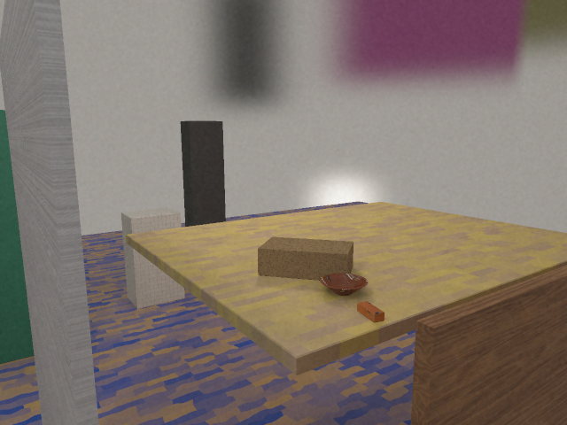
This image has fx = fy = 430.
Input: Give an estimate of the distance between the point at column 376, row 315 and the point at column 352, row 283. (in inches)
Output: ~6.2 inches.
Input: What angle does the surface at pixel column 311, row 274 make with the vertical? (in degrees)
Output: ~0 deg.
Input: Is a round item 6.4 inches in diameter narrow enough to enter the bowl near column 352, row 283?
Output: No.
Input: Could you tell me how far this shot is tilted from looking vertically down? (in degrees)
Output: ~80 deg.
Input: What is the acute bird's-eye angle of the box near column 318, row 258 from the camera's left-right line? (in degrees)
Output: ~15 deg.
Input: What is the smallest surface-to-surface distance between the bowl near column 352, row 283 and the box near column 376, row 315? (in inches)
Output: ~1.6 inches.
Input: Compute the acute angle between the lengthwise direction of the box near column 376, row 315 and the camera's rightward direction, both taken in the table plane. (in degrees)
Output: ~68 deg.
